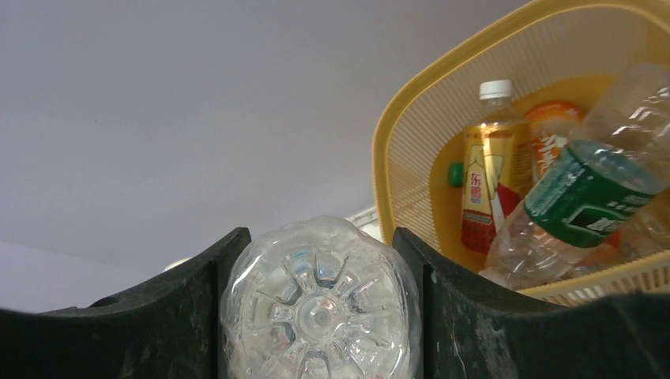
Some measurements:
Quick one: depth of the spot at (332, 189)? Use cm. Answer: 68.5 cm
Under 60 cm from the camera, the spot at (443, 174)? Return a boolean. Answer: True
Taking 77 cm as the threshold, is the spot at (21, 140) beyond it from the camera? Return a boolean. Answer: False
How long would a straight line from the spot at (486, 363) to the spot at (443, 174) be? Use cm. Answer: 39.4 cm
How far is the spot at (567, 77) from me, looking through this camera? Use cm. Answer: 35.0 cm
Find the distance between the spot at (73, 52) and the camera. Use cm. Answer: 42.2 cm
